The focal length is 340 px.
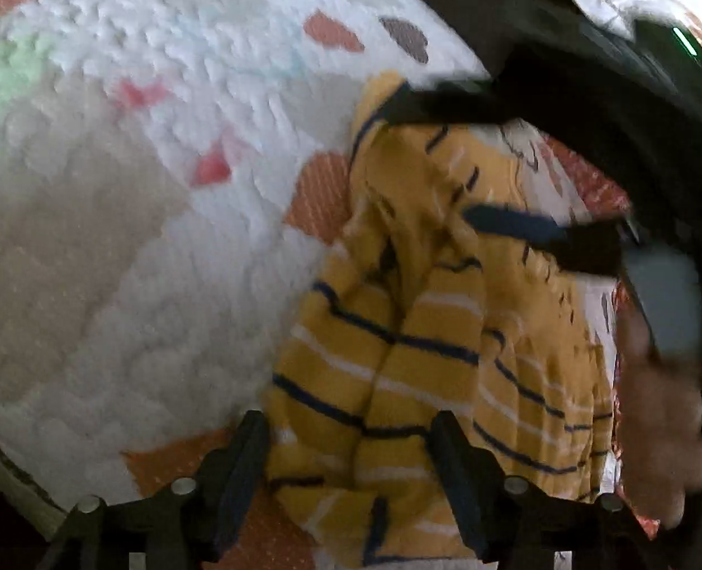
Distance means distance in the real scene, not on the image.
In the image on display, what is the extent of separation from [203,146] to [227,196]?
0.027 metres

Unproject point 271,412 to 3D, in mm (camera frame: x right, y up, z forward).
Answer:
(-30, -48, 120)

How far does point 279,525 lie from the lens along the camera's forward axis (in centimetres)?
11.4

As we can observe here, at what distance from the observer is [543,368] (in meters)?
0.217

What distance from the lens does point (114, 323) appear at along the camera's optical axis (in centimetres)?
9.7

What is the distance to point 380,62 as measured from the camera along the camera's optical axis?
0.818ft

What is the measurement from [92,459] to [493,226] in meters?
0.212

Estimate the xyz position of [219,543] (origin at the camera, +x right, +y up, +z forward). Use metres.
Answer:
(-0.030, -0.057, 0.057)

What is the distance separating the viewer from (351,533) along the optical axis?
10.1cm

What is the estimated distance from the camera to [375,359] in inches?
5.59

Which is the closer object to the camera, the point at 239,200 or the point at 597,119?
the point at 597,119

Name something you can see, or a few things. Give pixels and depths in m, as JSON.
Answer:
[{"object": "white quilt", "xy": [101, 232], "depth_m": 0.099}, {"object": "small yellow sweater", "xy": [408, 343], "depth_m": 0.140}]

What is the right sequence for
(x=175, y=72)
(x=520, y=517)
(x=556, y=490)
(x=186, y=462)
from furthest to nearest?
(x=556, y=490) > (x=175, y=72) > (x=186, y=462) > (x=520, y=517)

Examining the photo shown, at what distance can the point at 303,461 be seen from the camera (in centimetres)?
11.6

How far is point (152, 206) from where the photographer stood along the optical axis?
0.372 feet

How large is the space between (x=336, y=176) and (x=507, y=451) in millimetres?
192

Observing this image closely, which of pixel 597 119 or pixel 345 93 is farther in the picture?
pixel 345 93

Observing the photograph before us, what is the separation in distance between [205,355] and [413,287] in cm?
9.6
